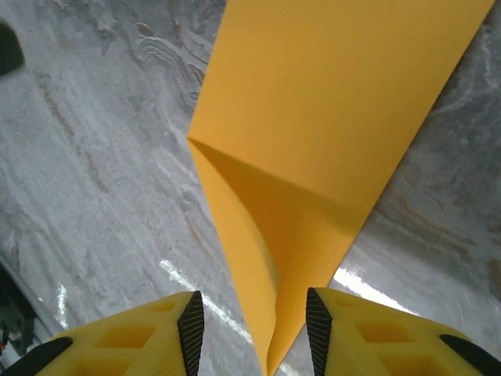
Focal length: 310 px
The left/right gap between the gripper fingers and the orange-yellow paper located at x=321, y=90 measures 26 millimetres right.
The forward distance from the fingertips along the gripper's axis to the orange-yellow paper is 54 millimetres.
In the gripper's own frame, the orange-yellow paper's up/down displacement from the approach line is 56 millimetres up.
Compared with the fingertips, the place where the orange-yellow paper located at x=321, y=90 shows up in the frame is higher.
